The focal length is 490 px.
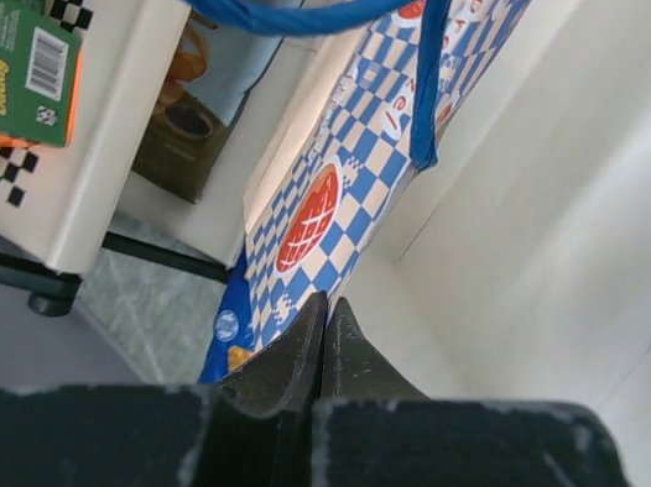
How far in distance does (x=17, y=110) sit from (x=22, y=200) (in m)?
0.067

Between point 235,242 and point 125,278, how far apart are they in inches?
6.57

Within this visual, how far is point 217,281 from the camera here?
0.531 meters

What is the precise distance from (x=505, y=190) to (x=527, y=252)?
4.4 centimetres

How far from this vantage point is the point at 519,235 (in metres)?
0.297

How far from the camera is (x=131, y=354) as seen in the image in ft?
1.864

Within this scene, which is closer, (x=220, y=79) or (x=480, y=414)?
(x=480, y=414)

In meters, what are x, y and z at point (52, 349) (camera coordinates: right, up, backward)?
(-0.310, -0.121, -0.561)

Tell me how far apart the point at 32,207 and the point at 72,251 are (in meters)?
0.042

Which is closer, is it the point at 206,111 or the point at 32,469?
the point at 32,469

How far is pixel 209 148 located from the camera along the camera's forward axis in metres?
0.482

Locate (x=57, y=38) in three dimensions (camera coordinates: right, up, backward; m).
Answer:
(-0.160, 0.122, -0.296)

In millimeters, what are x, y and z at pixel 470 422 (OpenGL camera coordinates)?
(10, -12, -32)

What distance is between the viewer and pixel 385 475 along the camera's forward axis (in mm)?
30

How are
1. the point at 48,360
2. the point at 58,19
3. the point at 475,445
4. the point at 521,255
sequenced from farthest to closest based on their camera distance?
the point at 48,360, the point at 58,19, the point at 521,255, the point at 475,445

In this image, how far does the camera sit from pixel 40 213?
0.314m

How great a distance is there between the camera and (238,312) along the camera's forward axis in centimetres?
46.3

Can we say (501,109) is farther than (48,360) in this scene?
No

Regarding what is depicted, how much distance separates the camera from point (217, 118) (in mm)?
477

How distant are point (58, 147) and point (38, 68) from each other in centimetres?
4.7

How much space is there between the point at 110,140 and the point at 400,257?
210 millimetres

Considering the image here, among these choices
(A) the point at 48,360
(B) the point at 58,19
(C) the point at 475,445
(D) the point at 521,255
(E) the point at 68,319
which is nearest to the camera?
(C) the point at 475,445

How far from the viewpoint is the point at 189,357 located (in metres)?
0.540
